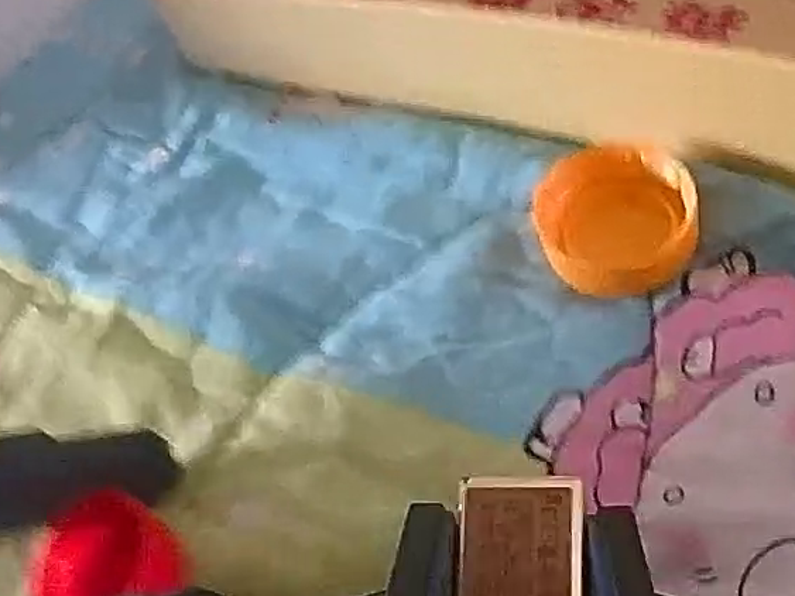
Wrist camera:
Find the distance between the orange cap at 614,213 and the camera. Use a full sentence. The orange cap at 614,213 lies at roughly 0.168 m from the camera.
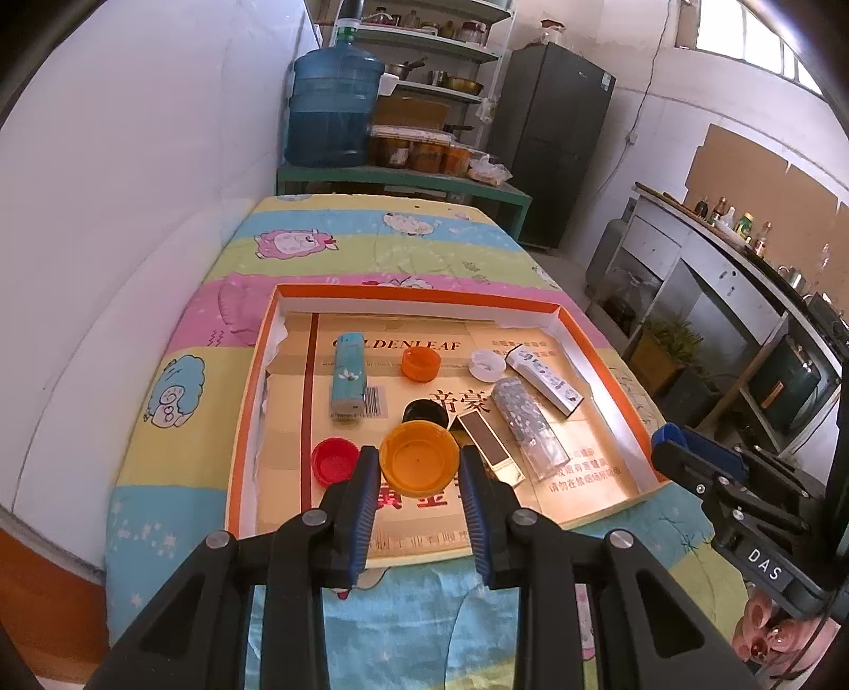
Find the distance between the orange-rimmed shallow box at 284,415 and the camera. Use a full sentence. The orange-rimmed shallow box at 284,415 lies at roughly 0.205 m from the camera.
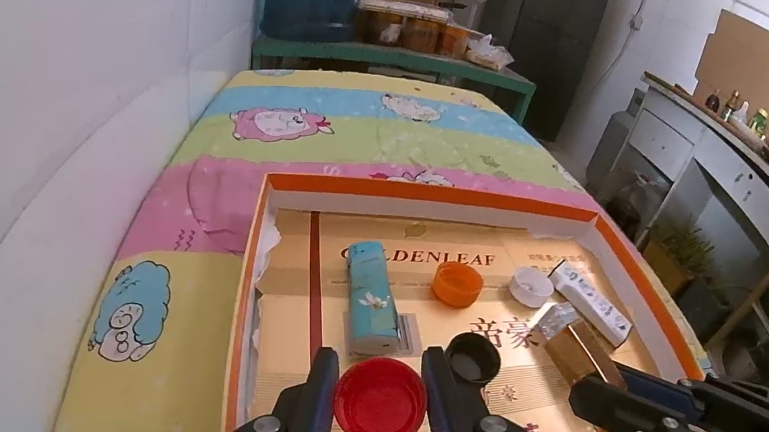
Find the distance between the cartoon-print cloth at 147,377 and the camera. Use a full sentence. The cartoon-print cloth at 147,377 lies at roughly 0.144 m from the camera.
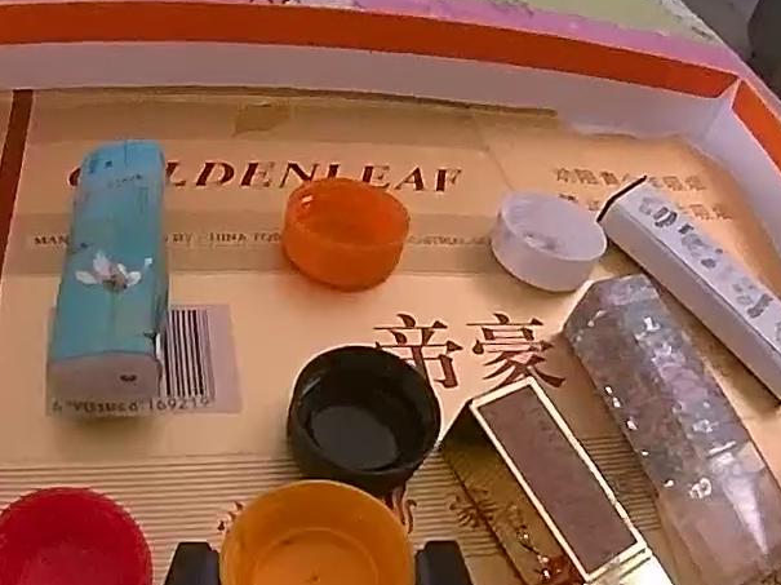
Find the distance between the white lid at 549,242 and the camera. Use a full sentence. The white lid at 549,242 lies at roughly 0.201 m from the camera.
